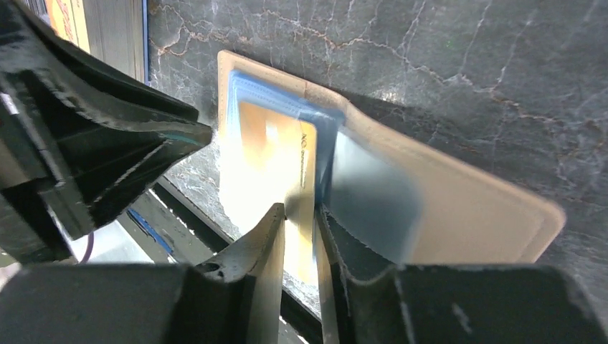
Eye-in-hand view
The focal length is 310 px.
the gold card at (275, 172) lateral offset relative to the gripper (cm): left by 1.3
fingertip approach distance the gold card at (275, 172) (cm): 2.0
